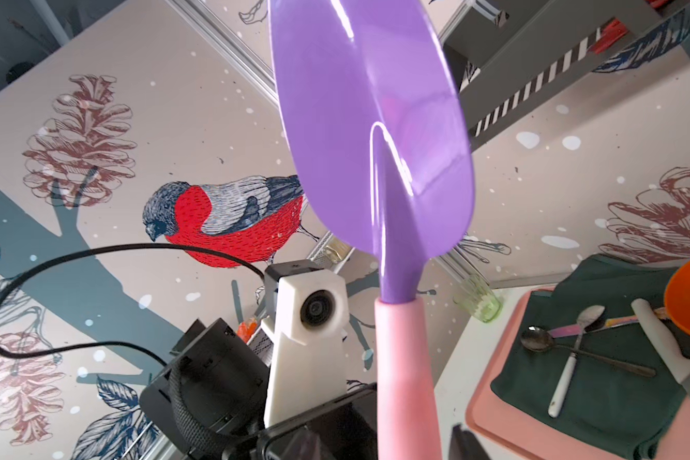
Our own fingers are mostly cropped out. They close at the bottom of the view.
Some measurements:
- Is the gap between the fingertips and the knife near (686, 369) smaller than 20 cm? Yes or no?
- No.
